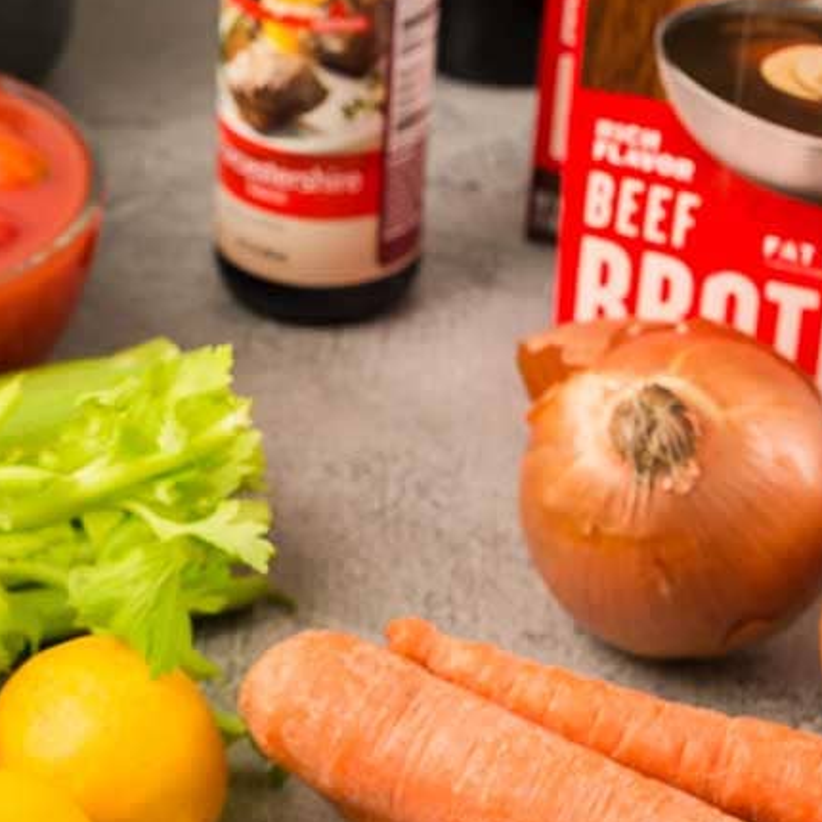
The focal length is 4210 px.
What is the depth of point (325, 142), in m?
1.110
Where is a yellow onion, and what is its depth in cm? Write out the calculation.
Pixel: (679, 484)
Endpoints: (540, 333), (798, 610)
Size in pixels = sqrt((798 - 540)^2 + (610 - 333)^2) = 379 px
Real size: about 9.0 cm
Distance from the camera = focal length * real size / size in pixels = 4210 * 9.0 / 379 = 100.0 cm
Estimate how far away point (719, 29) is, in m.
1.029
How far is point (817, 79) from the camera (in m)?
1.014
